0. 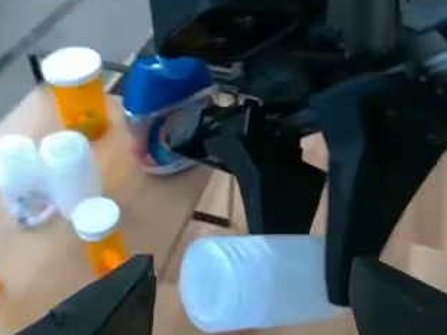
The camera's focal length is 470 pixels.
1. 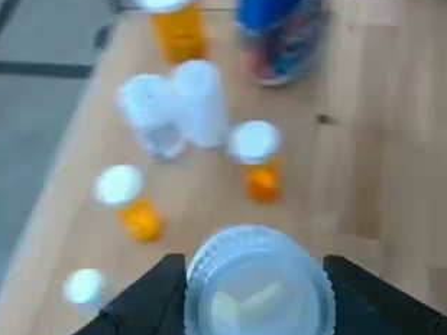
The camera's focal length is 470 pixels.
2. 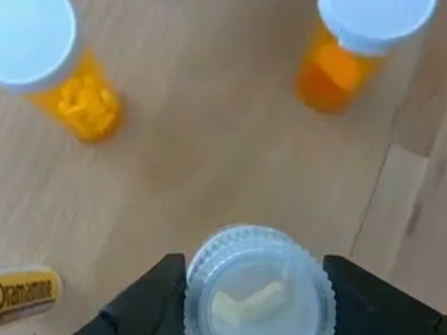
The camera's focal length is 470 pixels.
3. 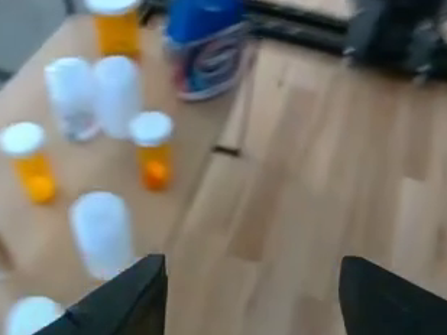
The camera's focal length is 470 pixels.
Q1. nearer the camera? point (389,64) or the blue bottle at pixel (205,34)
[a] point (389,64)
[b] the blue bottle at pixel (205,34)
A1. b

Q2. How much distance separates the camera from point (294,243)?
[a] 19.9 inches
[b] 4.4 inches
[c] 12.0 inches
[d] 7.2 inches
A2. a

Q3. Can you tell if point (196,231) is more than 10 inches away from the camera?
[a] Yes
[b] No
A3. a

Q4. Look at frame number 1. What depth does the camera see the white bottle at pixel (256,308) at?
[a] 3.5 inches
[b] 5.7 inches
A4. a

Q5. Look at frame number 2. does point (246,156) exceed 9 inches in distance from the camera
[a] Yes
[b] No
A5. b

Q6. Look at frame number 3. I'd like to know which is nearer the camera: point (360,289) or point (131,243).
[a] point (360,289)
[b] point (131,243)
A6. a

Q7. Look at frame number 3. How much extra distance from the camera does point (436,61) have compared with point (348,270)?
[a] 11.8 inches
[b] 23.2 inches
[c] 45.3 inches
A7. b

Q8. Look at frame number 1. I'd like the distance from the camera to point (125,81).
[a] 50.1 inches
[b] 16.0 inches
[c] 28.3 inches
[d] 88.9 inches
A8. b

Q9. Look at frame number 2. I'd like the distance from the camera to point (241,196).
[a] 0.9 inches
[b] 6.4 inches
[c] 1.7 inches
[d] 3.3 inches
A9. b

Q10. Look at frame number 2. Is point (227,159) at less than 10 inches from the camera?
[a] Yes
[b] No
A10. a

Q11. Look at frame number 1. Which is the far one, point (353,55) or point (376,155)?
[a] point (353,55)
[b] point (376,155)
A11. a

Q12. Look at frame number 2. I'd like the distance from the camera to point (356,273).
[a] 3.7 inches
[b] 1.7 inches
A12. a

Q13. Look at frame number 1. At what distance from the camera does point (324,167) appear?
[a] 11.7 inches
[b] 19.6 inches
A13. b

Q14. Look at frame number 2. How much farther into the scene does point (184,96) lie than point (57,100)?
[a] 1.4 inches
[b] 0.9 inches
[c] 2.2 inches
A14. a

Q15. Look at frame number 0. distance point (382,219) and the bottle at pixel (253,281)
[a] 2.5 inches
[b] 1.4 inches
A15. a

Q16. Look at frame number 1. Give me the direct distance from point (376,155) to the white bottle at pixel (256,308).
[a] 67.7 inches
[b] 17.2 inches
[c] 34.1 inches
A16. b

